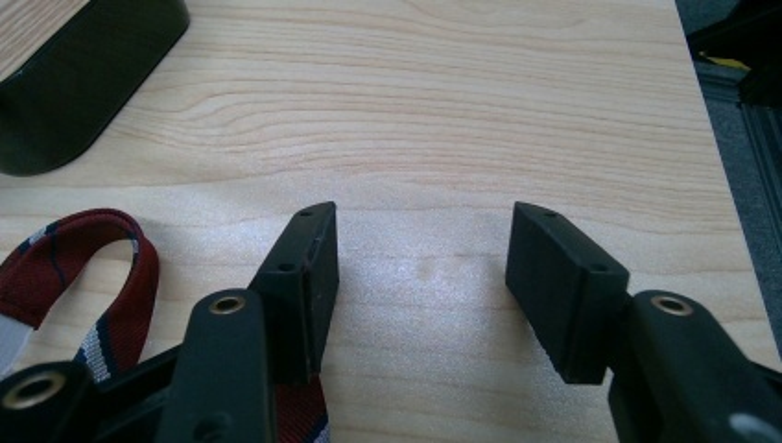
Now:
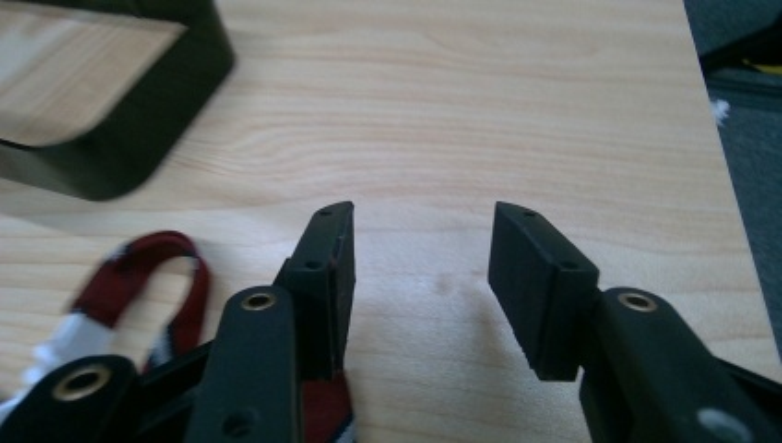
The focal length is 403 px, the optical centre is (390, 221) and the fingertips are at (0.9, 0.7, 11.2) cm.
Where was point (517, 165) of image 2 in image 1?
[502, 139]
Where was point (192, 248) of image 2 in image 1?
[136, 230]
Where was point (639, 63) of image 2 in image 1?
[625, 37]
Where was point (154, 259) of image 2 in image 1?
[91, 243]
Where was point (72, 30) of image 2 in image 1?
out of view
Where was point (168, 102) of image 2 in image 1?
[106, 61]
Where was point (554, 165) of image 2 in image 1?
[541, 139]
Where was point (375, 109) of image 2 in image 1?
[347, 77]
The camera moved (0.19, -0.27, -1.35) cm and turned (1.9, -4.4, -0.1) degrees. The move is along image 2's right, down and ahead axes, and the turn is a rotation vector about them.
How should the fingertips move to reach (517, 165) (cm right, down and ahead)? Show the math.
Match in image 1: (502, 139)
Lens distortion: small
Without the rotation = (502, 139) rotated by (-1.9, 4.4, 0.1) degrees = (535, 151)
Parallax in x = 535 - 517 = 18 px
Pixels from centre = 535 - 390 = 145 px
Depth = (focal length * move right - pixels from centre * move ahead) / parallax = (403 * 0.19 - 145 * (-1.35)) / 18 = (76.57 - (-195.75)) / 18 = 272.32 / 18 = 15.1 cm
Right of the camera = (x - centre x) * depth / focal length = (517 - 390) * 15.1 / 403 = 4.8 cm
Down from the camera = (y - centre y) * depth / focal length = (165 - 221) * 15.1 / 403 = -2.1 cm
From the fingertips = (right, down, depth) - fingertips = (4.8, -2.1, 15.1) - (0.9, 0.7, 11.2) = (3.9, -2.8, 3.9) cm
Is that point where the fingertips would close? no
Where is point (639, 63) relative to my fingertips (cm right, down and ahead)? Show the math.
Match in image 1: (625, 37)
Lens distortion: small
Without the rotation = (625, 37) rotated by (-1.9, 4.4, 0.1) degrees = (665, 45)
Parallax in x = 665 - 639 = 26 px
Pixels from centre = 665 - 390 = 275 px
Depth = (focal length * move right - pixels from centre * move ahead) / parallax = (403 * 0.19 - 275 * (-1.35)) / 26 = (76.57 - (-371.25)) / 26 = 447.82 / 26 = 17.2 cm
Right of the camera: about 10.8 cm
Down from the camera: about -6.8 cm
From the fingertips = (right, down, depth) - fingertips = (10.8, -6.8, 17.2) - (0.9, 0.7, 11.2) = (9.9, -7.5, 6.0) cm
Is that point where the fingertips would close? no
